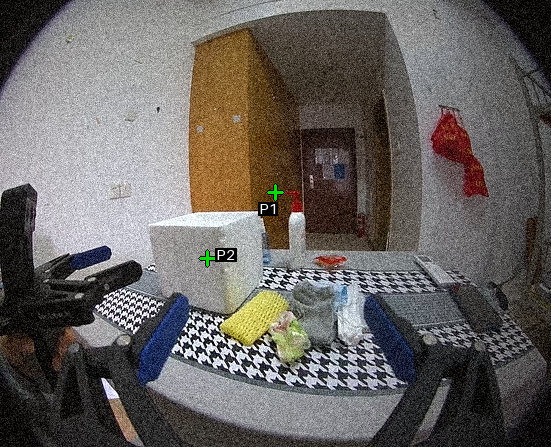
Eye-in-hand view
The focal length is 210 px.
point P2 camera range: 33.0 cm.
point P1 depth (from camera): 226.6 cm.
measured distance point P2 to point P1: 200.1 cm.
